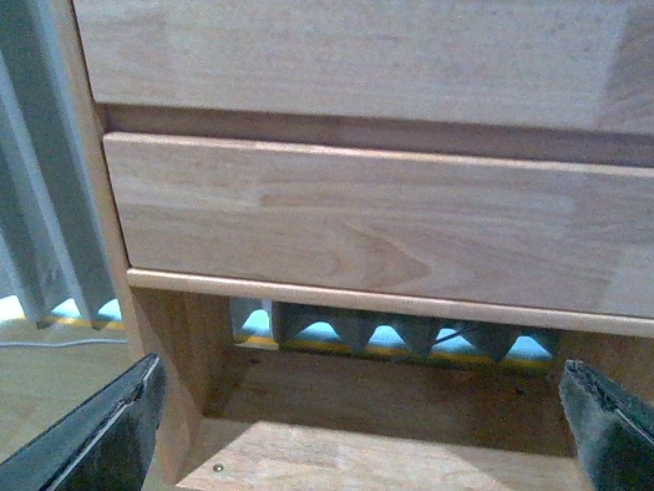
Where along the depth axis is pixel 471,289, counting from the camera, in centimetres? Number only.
43.4
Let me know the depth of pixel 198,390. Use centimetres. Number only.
70.7
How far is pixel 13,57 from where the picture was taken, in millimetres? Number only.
791
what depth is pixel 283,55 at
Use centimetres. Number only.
36.0
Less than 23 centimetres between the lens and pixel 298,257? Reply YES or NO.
NO
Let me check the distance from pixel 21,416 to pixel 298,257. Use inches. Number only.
28.2
